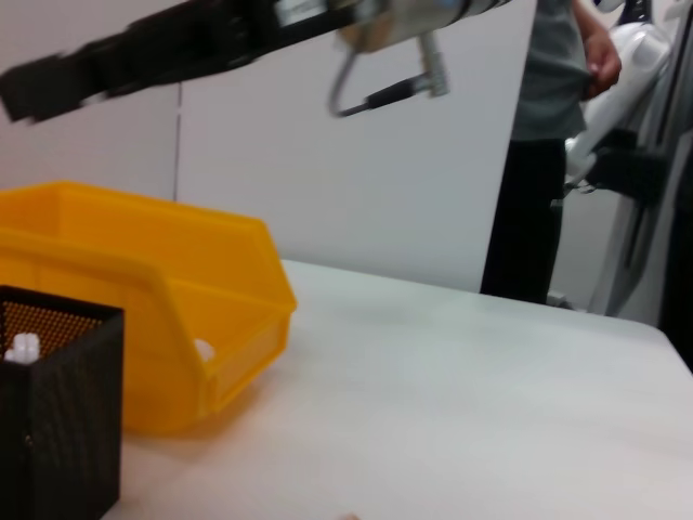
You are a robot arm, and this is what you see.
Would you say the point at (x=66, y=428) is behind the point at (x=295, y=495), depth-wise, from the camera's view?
no
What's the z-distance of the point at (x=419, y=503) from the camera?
0.388 m
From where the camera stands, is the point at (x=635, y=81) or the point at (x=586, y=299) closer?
the point at (x=635, y=81)
